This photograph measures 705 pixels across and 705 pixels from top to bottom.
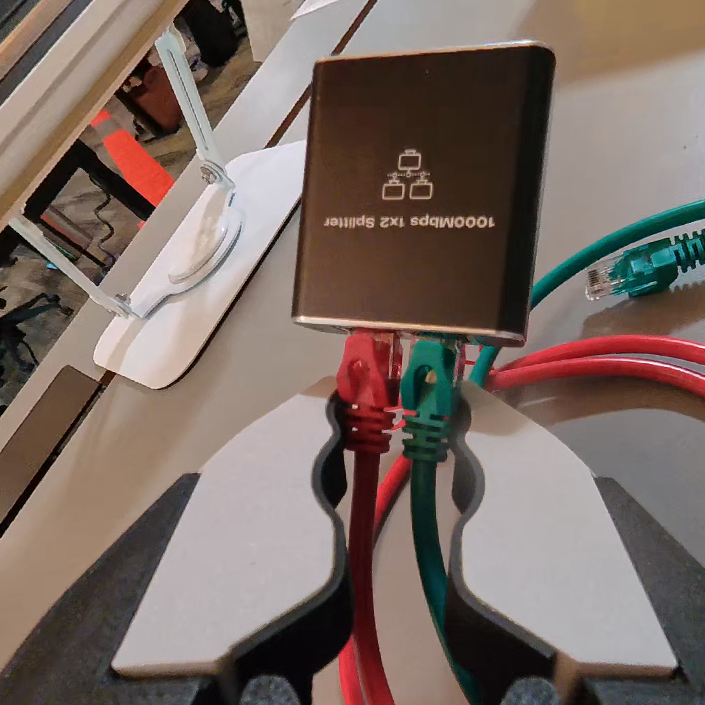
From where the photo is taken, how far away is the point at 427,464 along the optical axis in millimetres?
111

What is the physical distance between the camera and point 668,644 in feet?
0.18

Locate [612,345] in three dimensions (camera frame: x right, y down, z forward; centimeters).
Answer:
(8.6, -0.1, 15.9)

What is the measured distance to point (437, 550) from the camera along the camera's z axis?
0.11m

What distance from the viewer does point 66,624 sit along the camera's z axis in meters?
0.07

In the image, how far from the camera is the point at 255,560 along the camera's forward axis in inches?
2.96

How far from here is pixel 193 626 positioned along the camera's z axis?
66mm

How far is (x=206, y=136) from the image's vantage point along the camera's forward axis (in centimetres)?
43.0

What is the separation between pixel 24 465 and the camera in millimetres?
430

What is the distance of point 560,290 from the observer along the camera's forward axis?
0.648 ft
